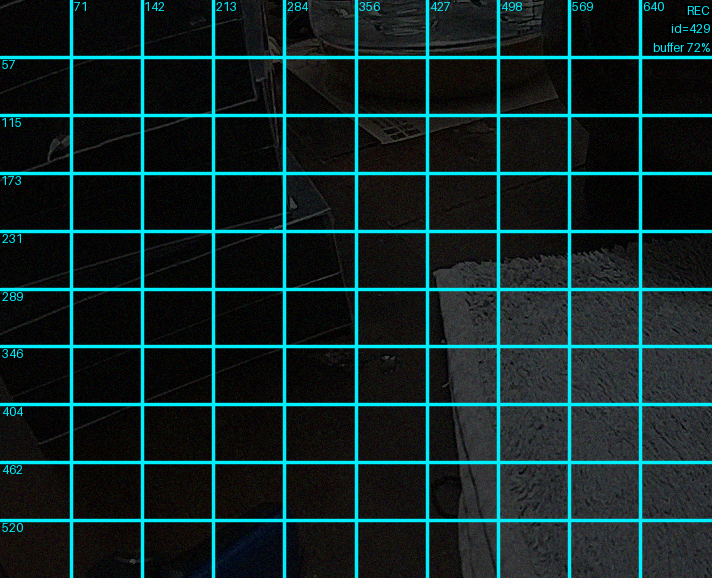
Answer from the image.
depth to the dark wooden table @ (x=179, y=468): 7.5 inches.
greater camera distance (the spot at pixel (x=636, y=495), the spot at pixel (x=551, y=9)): The spot at pixel (x=551, y=9).
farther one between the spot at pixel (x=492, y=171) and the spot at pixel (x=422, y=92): The spot at pixel (x=422, y=92).
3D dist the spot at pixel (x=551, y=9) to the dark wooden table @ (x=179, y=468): 7.2 inches.
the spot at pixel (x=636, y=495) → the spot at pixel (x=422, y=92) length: 10.7 inches.
